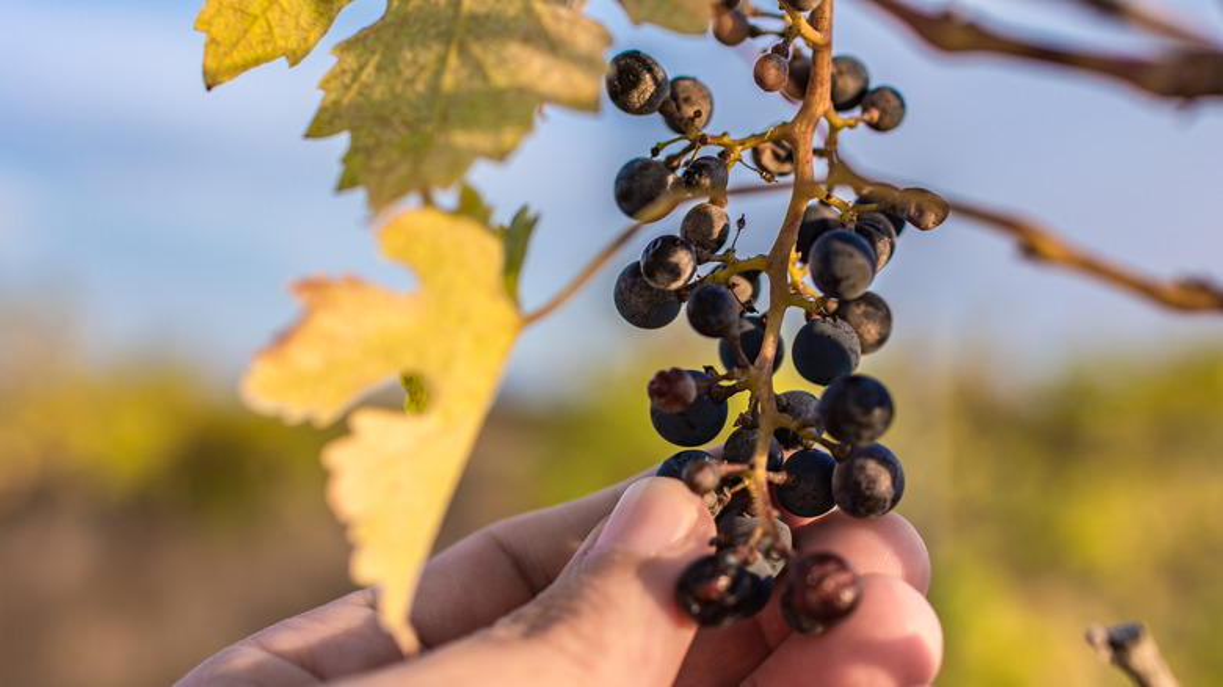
From the viewpoint of this photo, the dark purple grape located at (720, 590) is 20 centimeters away.
A gripper closing on the grape cluster needs an opening of about 5 centimeters.
The real-world length of the yellowing grape leaf located at (435, 378) comes to approximately 6 centimeters.
Judging from the image, the grape cluster is about 11 centimeters long.
